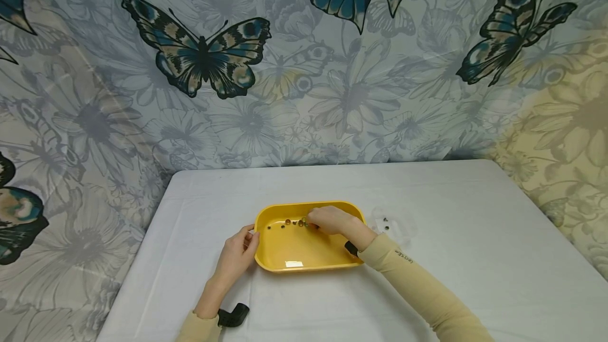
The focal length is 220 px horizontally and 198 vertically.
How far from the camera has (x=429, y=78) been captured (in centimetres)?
46.0

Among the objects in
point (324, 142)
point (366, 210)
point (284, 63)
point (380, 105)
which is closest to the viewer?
point (284, 63)

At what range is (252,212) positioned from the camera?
1.922 ft

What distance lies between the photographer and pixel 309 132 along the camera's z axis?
2.045 feet

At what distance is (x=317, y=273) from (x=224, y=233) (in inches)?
9.63

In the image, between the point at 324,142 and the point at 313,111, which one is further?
the point at 324,142

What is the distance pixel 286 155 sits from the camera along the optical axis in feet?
2.278

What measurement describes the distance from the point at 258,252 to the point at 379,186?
37.3 cm

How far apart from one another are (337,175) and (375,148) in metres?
0.137

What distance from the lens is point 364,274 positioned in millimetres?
468

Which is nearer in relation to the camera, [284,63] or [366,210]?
[284,63]

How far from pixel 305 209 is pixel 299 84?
330mm

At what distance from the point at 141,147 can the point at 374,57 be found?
617 millimetres

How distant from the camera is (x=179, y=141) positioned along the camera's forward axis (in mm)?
595

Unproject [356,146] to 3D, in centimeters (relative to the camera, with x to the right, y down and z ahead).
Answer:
(17.2, -7.9, 64.6)

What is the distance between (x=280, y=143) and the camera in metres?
0.633

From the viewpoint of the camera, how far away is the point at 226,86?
477 millimetres

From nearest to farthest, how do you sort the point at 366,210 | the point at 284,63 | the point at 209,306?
the point at 209,306 → the point at 284,63 → the point at 366,210

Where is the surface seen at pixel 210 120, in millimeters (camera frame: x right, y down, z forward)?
(-206, -134, 530)

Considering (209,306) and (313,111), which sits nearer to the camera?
(209,306)

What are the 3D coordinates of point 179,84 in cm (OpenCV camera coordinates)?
(-23.9, -19.5, 45.1)

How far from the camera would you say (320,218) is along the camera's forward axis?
46.3 cm

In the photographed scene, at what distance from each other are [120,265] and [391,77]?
71.2cm
